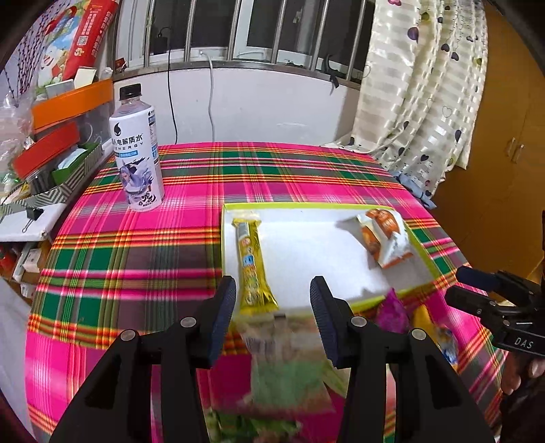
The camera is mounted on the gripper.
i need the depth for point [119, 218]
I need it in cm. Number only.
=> 25.9
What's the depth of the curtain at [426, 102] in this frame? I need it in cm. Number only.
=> 54.3
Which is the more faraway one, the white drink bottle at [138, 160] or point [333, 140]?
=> point [333, 140]
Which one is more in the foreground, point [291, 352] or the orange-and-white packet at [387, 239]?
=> point [291, 352]
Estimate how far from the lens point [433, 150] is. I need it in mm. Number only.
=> 699
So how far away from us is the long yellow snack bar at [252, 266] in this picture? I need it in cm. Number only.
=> 20.9
